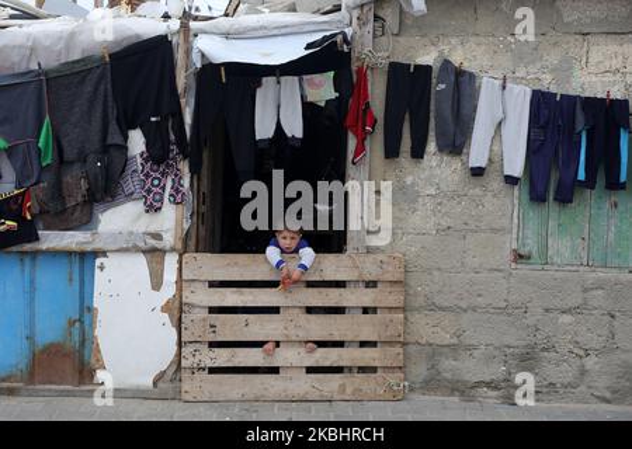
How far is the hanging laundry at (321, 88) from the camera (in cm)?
557.4
